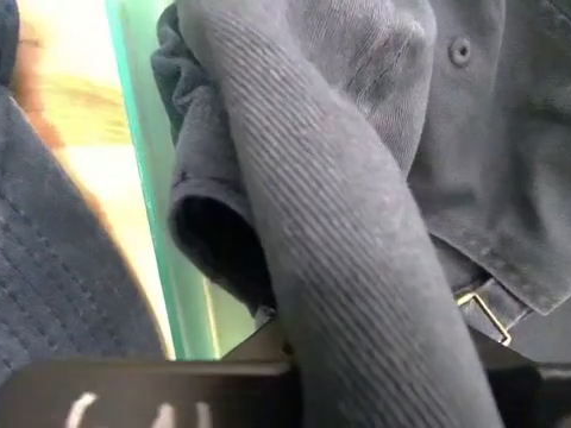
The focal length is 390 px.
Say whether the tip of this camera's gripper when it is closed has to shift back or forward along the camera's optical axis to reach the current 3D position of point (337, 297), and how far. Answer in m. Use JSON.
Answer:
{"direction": "back", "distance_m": 0.052}

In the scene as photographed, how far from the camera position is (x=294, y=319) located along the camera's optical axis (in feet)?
0.20

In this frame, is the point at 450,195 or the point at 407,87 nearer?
the point at 407,87

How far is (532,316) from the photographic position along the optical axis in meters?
0.14

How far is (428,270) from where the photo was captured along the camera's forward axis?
0.06m

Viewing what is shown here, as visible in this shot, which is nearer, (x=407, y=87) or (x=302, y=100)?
(x=302, y=100)

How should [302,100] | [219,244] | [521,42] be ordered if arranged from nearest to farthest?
[302,100] → [219,244] → [521,42]

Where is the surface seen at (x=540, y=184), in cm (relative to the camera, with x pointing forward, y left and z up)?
(12.5, -8.8, 1.0)

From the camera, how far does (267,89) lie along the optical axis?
72 mm

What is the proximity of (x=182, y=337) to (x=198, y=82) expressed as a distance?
0.09 meters

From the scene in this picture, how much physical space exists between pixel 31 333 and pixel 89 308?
0.051 ft

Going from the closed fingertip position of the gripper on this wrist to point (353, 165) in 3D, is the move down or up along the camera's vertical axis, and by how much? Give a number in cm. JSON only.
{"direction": "up", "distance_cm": 2.8}

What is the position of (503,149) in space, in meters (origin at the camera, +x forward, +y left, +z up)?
(0.129, -0.077, 0.023)

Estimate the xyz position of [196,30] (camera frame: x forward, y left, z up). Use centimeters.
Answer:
(8.4, 1.9, 3.9)

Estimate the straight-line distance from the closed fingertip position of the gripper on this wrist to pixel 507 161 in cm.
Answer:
7.4

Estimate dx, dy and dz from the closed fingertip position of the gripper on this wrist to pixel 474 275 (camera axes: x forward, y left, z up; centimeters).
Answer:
(2.5, -4.8, -0.2)

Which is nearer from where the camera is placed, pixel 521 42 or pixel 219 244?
pixel 219 244

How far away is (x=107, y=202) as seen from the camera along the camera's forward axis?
13.3cm

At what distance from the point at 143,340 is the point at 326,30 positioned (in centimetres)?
11.4

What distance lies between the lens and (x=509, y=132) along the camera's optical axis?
128mm

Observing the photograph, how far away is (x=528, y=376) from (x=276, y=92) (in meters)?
0.06

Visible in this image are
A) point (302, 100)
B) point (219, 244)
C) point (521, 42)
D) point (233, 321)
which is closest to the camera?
point (302, 100)

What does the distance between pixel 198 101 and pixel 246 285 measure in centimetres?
4.6

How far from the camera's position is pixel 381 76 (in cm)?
10.1

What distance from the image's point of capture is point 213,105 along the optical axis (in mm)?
89

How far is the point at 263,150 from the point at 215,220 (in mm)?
33

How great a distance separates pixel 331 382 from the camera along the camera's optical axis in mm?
52
